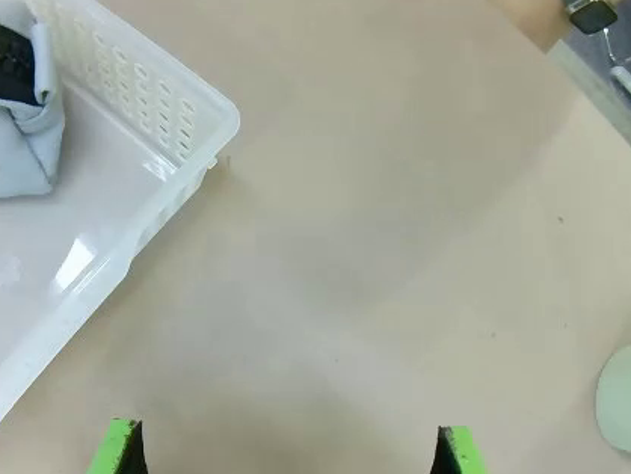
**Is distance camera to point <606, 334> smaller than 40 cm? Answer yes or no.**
Yes.

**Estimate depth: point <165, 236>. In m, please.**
Maybe 0.249 m.

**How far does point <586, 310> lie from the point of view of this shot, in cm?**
Maybe 26.0 cm.

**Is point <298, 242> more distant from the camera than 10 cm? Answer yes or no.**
Yes.

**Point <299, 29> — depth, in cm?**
28.2 cm, roughly.

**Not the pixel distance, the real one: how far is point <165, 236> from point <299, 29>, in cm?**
That's roughly 13.2 cm.

